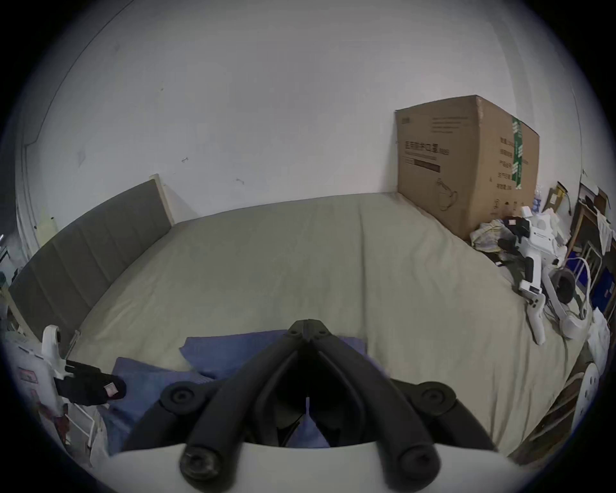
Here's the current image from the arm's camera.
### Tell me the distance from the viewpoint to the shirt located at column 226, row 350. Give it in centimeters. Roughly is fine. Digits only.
27

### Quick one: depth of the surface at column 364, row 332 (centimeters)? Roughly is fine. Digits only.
29

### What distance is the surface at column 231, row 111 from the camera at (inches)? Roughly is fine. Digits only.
29

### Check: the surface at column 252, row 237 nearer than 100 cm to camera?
yes

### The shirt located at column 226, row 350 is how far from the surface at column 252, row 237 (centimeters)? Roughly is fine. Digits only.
46

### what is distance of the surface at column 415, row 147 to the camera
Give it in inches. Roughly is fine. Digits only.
27

